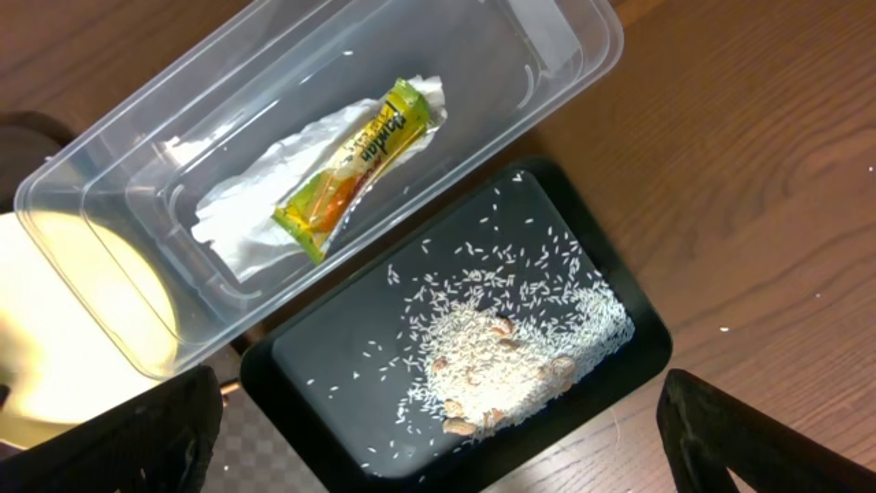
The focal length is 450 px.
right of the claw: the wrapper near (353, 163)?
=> No
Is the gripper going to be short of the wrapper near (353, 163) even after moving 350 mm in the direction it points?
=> No
